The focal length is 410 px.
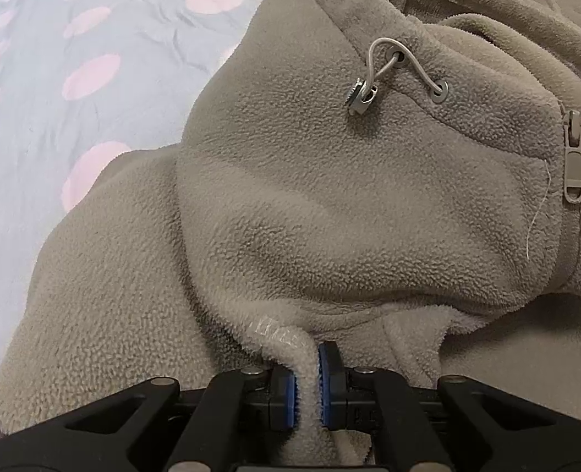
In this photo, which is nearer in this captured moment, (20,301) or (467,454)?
(467,454)

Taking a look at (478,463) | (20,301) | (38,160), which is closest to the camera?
(478,463)

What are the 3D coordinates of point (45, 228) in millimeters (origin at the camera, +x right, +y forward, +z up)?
(-198, 288, 8)

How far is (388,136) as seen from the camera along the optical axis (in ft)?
0.429

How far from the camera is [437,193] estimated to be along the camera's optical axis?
127mm

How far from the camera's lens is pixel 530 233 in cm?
12.2

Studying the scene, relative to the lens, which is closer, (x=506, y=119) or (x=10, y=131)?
(x=506, y=119)

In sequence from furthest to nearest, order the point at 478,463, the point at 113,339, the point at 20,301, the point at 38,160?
1. the point at 38,160
2. the point at 20,301
3. the point at 113,339
4. the point at 478,463

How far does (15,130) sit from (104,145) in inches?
5.53

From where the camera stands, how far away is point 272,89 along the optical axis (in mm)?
143

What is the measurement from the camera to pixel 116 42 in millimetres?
399

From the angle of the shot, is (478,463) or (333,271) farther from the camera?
(333,271)

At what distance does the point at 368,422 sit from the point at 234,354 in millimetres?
50

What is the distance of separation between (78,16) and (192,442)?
589mm

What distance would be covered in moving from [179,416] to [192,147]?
0.101m

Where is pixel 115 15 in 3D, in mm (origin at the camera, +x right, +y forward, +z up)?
(-227, 437, 284)

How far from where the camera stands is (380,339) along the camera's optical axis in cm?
13.2

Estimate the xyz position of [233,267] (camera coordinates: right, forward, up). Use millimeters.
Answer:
(-18, 126, -10)

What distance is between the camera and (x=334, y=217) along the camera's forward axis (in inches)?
5.07

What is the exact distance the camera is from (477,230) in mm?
123

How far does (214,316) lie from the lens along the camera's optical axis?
124 mm

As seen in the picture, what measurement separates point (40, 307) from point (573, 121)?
0.616 ft

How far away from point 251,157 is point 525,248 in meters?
0.100
